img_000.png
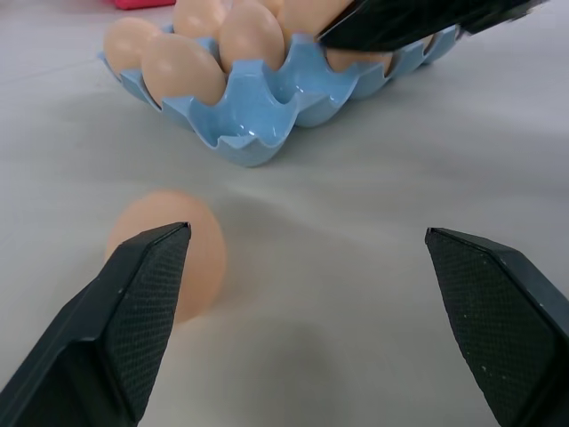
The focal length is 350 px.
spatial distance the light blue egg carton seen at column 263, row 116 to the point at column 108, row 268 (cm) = 12
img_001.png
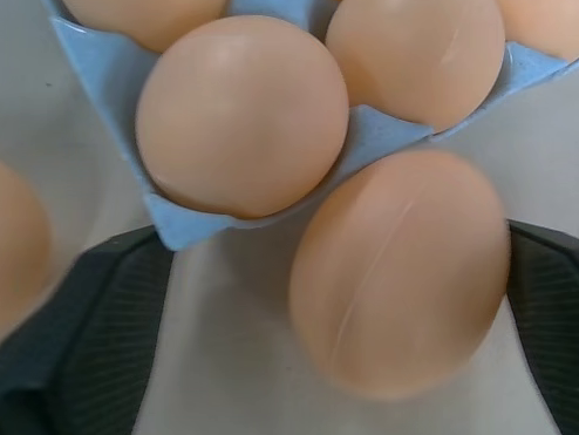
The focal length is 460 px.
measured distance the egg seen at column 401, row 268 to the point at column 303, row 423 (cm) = 4
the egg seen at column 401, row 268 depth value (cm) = 8
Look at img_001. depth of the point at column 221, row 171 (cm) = 8
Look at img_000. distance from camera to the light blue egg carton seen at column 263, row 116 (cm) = 17
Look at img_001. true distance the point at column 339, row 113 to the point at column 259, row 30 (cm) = 2
